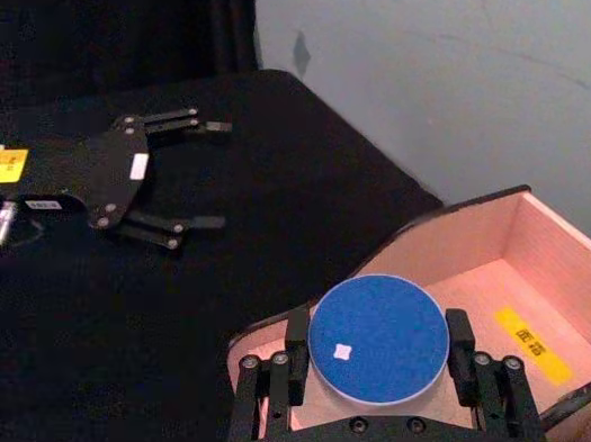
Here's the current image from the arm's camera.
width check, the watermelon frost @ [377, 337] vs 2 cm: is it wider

yes

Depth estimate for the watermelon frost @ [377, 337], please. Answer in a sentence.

I'd estimate 14.7 cm.

